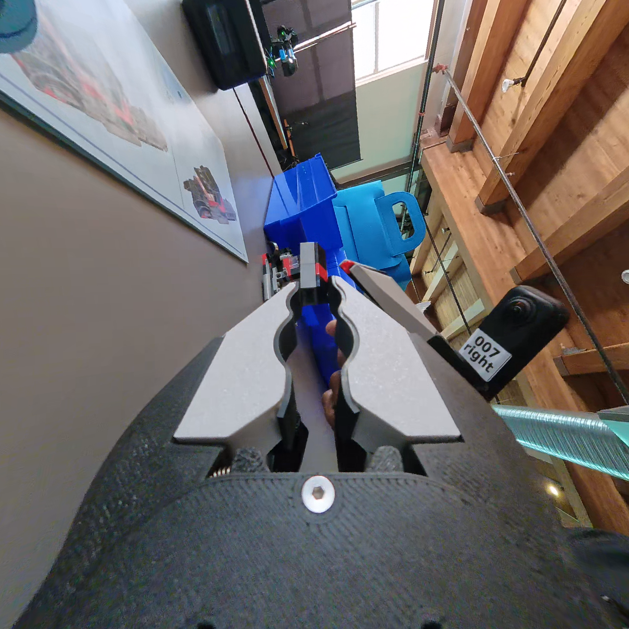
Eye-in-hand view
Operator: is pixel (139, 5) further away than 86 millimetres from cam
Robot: yes
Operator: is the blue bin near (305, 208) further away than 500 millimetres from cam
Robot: no
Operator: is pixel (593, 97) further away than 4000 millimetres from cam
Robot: no
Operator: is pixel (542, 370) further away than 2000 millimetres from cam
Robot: yes
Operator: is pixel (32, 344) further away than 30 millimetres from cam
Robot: yes
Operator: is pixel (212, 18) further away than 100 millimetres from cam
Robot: yes
